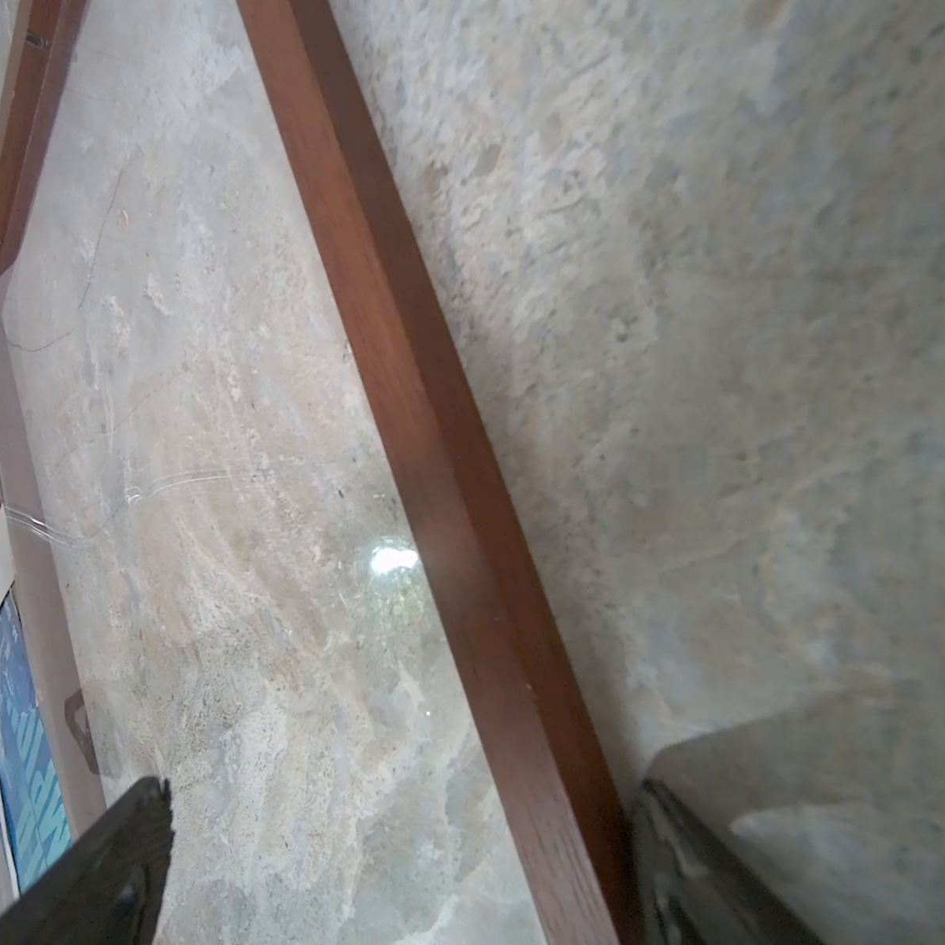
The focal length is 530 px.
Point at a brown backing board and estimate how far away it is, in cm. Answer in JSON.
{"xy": [569, 828], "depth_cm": 9.2}
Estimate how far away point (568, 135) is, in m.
0.094
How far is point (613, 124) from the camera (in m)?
0.089
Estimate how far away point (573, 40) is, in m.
0.092
